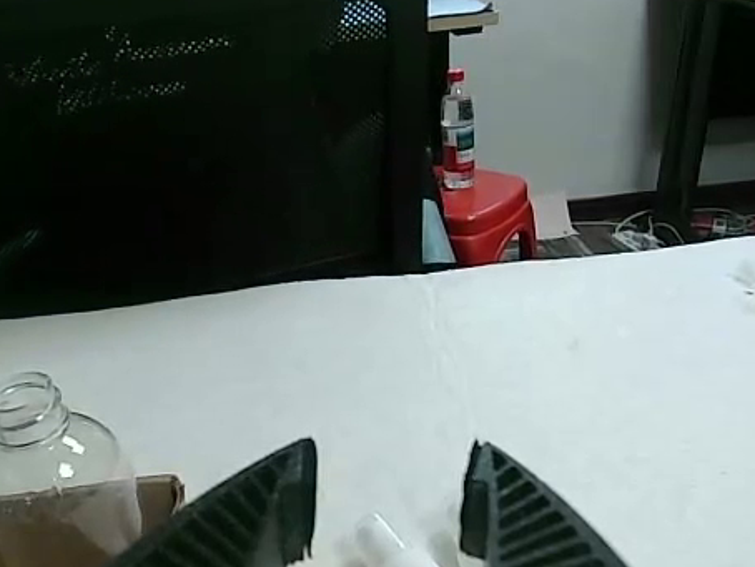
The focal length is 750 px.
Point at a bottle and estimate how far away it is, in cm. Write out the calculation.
Location: (456, 105)
Opposite edges: (455, 68), (459, 188)
Span in pixels = sqrt((459 - 455)^2 + (188 - 68)^2) = 120 px
True span ≈ 20.7 cm
Depth = focal length * true span / span in pixels = 750 * 20.7 / 120 = 129.4 cm
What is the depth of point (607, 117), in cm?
164.4
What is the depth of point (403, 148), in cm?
55.3
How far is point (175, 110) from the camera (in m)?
0.532
